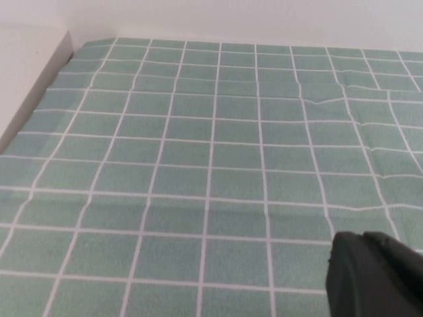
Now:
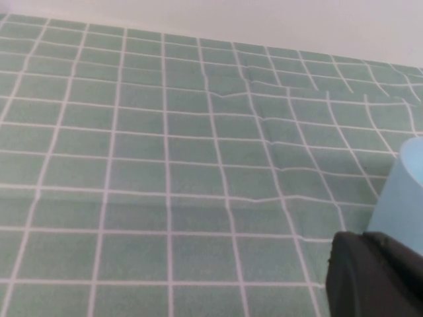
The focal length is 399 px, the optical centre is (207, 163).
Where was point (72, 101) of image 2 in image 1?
[174, 115]
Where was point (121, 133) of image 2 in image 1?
[219, 143]
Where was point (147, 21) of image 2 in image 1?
[240, 34]
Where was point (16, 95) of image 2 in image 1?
[127, 112]
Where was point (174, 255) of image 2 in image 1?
[274, 261]
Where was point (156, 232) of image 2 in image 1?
[256, 238]
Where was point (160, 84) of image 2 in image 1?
[255, 94]
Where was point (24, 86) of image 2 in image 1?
[133, 103]
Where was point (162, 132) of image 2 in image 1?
[258, 141]
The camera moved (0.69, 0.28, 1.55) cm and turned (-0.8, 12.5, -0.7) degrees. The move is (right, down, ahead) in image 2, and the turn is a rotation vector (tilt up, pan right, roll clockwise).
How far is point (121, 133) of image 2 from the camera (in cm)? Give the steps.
Same point in image 1: (219, 143)
Lens distortion: small
Corrected for the turn = (219, 143) rotated by (0.8, -12.5, 0.7) degrees = (131, 137)
Disparity in x = 131 - 121 = 10 px
Pixels from centre = 131 - 207 = -76 px
Depth = (focal length · move right - pixels from centre · move ahead) / disparity = (399 · 0.69 - (-76) · 1.55) / 10 = (275.31 - (-117.8)) / 10 = 393.11 / 10 = 39.3 cm
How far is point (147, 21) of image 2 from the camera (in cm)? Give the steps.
Same point in image 1: (240, 34)
Lens distortion: small
Corrected for the turn = (240, 34) rotated by (0.8, -12.5, 0.7) degrees = (154, 27)
Disparity in x = 154 - 147 = 7 px, too small to triangulate
Estimated depth ≈ 58.7 cm
